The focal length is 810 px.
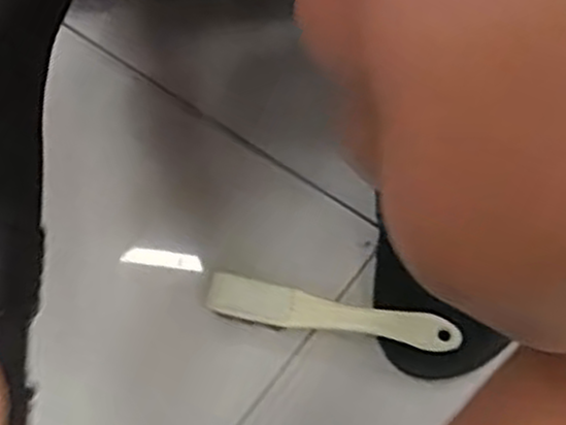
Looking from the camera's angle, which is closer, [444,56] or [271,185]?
[444,56]

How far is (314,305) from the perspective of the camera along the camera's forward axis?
0.54m

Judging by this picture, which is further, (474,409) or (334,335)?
(334,335)

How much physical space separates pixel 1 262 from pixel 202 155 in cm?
24.6

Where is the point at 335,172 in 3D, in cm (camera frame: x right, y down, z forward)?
(4.0, -3.0, 61.7)

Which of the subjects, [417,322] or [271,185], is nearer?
[417,322]

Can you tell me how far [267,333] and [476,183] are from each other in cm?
38.1

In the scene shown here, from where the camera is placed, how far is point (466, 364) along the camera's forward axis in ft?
1.72

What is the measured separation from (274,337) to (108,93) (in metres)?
0.25

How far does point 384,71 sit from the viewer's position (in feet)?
0.61

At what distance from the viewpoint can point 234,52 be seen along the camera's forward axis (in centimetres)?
66.3

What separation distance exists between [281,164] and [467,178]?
446 mm

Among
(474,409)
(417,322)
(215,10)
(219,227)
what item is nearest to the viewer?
(474,409)

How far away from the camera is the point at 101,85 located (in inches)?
25.79

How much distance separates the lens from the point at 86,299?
1.887ft

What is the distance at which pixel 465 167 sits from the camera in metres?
0.18

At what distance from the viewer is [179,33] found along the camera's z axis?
2.218ft

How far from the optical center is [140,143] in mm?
631

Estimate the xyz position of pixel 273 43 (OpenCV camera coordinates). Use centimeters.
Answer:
(-0.8, -13.9, 66.5)

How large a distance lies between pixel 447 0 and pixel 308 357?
39.7 cm

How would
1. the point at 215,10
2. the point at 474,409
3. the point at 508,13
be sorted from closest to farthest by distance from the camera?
the point at 508,13
the point at 474,409
the point at 215,10

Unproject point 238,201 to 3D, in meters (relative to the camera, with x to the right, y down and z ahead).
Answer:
(-0.034, -0.008, 0.618)

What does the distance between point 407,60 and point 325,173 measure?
1.442 feet
